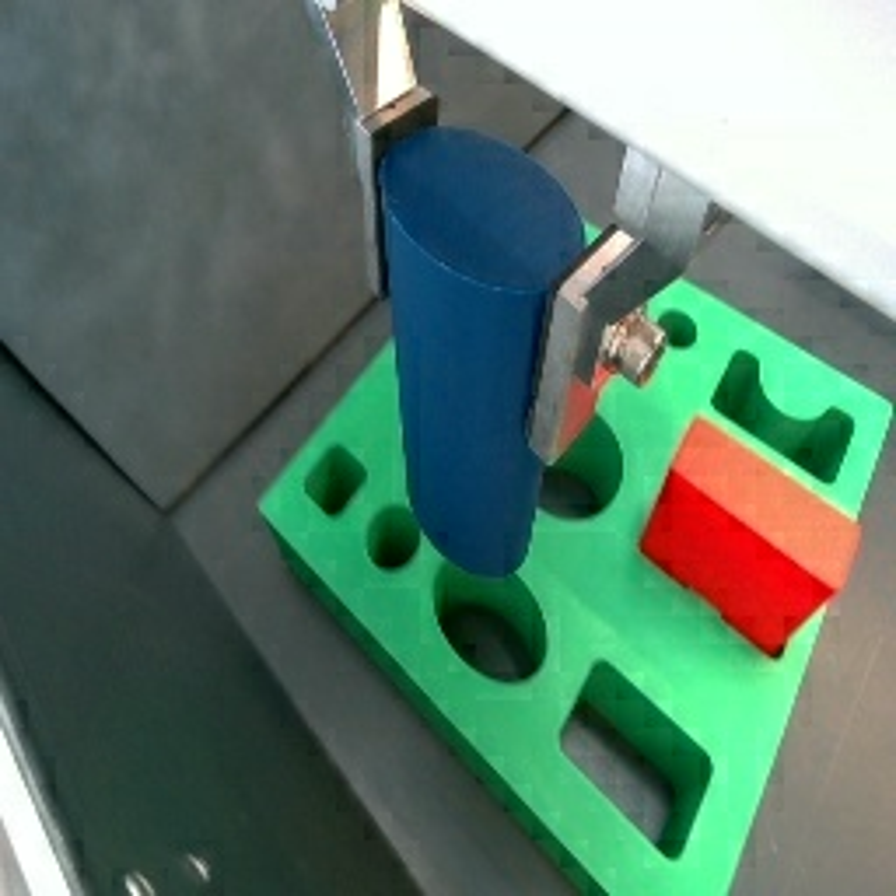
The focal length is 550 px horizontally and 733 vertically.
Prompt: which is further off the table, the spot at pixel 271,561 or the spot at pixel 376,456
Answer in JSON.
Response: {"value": "spot at pixel 376,456"}

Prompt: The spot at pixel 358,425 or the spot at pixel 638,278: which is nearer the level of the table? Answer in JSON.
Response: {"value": "spot at pixel 358,425"}

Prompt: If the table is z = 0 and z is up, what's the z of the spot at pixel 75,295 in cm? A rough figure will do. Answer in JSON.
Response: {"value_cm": 8}

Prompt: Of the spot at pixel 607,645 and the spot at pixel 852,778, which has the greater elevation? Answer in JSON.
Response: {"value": "spot at pixel 607,645"}

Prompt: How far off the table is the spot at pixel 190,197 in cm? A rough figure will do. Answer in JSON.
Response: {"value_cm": 8}

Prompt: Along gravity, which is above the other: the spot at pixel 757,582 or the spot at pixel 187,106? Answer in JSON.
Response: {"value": "spot at pixel 187,106"}

